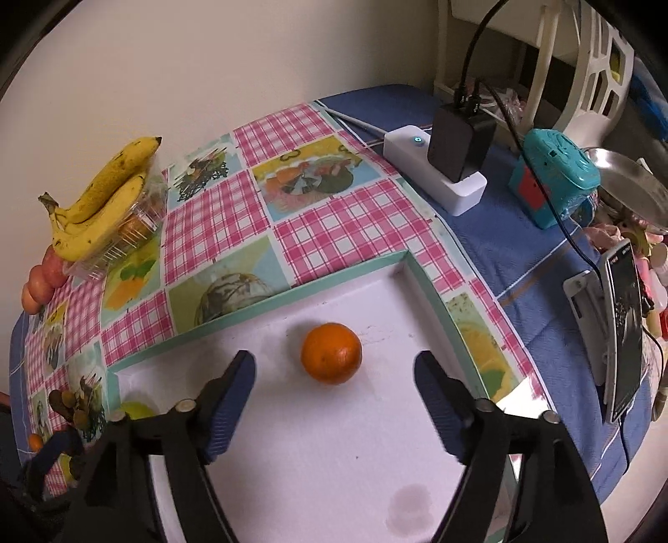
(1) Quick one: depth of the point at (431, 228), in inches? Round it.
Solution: approximately 8 in
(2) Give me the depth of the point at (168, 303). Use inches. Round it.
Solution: approximately 8 in
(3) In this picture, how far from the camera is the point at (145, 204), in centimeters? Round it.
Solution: approximately 23 cm
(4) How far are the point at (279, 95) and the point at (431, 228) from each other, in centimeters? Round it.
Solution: approximately 32 cm
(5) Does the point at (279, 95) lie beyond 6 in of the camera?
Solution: yes
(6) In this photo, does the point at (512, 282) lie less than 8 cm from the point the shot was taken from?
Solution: no
